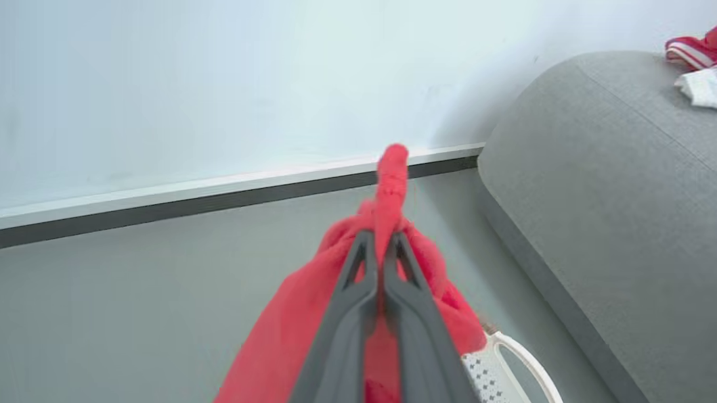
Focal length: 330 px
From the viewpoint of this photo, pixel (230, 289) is 18.9 inches away.
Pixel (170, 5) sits 13.5 inches from the camera.
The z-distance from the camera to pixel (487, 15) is 19.1 inches.
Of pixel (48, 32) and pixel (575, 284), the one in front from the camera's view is pixel (48, 32).
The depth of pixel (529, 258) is 20.0 inches.
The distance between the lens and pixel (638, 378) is 14.4 inches.
